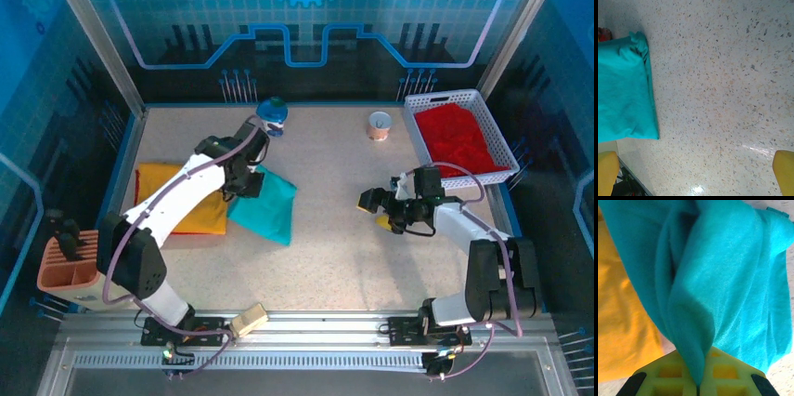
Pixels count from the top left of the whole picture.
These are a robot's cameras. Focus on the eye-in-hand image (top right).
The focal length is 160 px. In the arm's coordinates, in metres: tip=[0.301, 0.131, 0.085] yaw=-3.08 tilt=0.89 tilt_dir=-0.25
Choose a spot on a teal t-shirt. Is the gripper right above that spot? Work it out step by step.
Teal t-shirt: at (602, 98)
Spot straight below the gripper: (760, 125)
Gap right in the picture ≈ -0.253 m
Gap up in the picture ≈ -0.003 m
Picture right, in the arm's axes = (cos(yaw), sin(yaw)) = (cos(-3.08), sin(-3.08)) = (-0.998, -0.062)
Picture up, in the arm's axes = (-sin(yaw), cos(yaw)) = (0.062, -0.998)
Move = gap right × picture right + gap up × picture up = -0.253 × (-0.998, -0.062) + (-0.003) × (0.062, -0.998) = (0.252, 0.019) m
Target = tip + move = (0.301, 0.131) + (0.252, 0.019) = (0.553, 0.150) m
Length of the move = √(0.252² + 0.019²) = 0.253 m
Lined up (within 0.02 m)? 0.253 ≥ 0.02, so no
